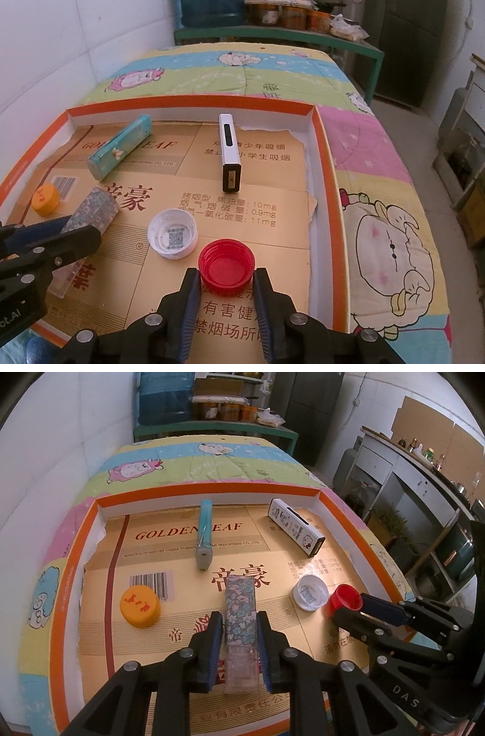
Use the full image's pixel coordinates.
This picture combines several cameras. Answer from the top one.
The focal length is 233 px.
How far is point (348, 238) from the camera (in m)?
0.146
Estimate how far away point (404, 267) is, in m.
0.129
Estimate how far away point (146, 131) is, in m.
0.208
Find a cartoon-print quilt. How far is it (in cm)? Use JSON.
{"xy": [394, 243], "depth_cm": 14.1}
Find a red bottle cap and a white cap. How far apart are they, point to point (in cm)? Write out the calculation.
Red bottle cap: pixel (227, 263), depth ≈ 13.0 cm
White cap: pixel (173, 234), depth ≈ 14.0 cm
Offset across the image ≈ 3.6 cm
Depth offset = 14.0 - 13.0 = 1.0 cm
Straight-line distance = √(offset across the image² + depth offset²) = √(3.6² + 1.0²) = 3.7 cm
